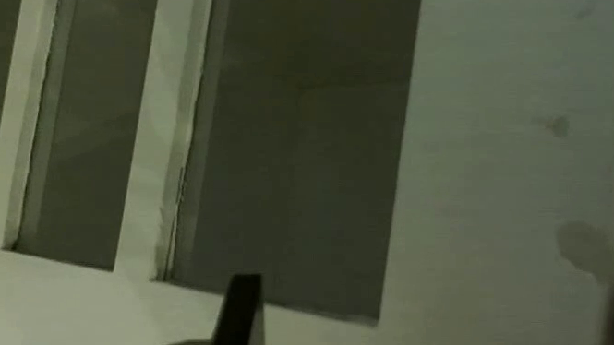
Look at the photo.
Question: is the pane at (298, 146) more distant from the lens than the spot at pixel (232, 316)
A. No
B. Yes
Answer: B

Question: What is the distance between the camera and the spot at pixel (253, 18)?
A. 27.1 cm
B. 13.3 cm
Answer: A

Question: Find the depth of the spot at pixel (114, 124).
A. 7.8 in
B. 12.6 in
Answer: B

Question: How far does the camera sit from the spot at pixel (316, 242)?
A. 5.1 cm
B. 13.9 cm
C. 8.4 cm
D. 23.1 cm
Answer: D

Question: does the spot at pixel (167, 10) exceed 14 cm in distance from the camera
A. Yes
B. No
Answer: A

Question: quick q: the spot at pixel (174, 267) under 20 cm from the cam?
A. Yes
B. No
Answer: B

